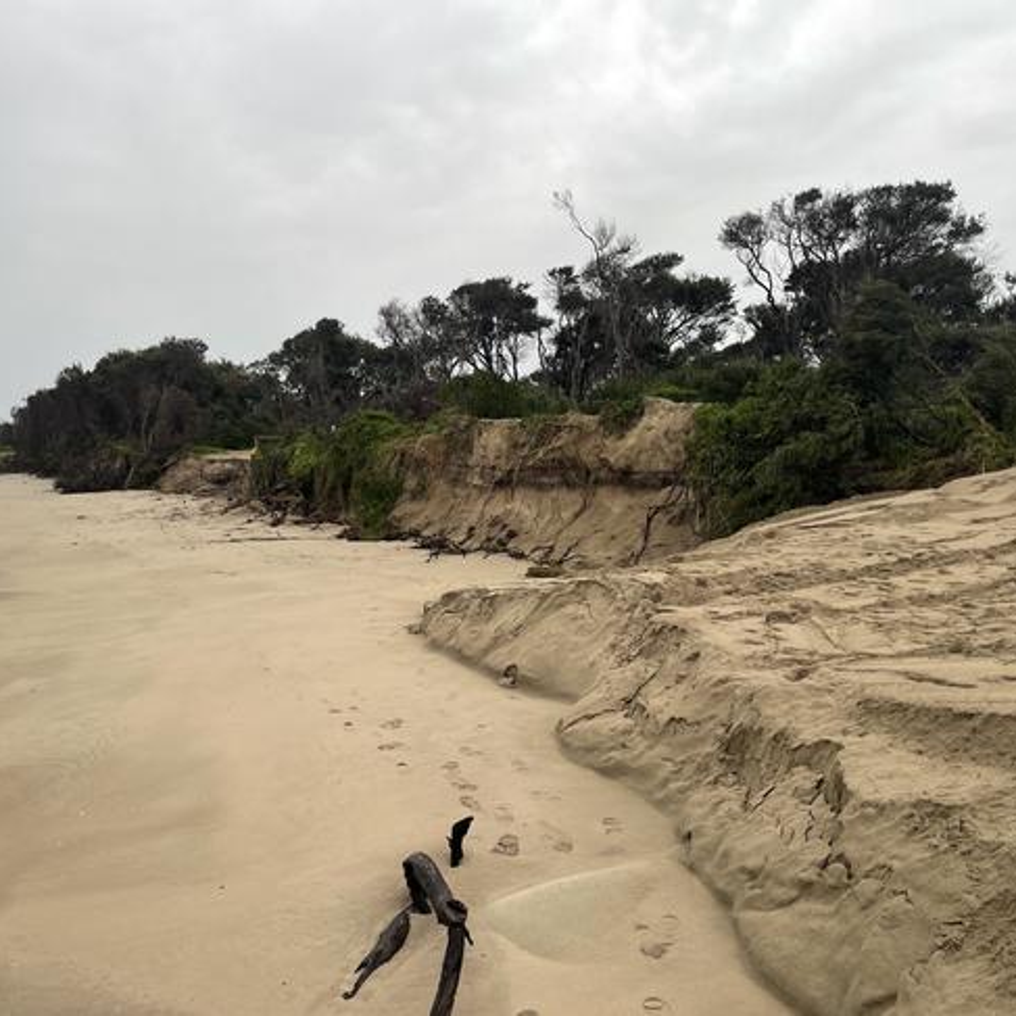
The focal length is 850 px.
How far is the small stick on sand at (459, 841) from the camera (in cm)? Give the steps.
Opposite edges: (465, 815), (451, 868)
Real size ≈ 21.8 cm
Apparent size = √((465 - 451)² + (868 - 815)²) = 55 px
Depth = focal length · real size / apparent size = 850 · 21.8 / 55 = 336.9 cm
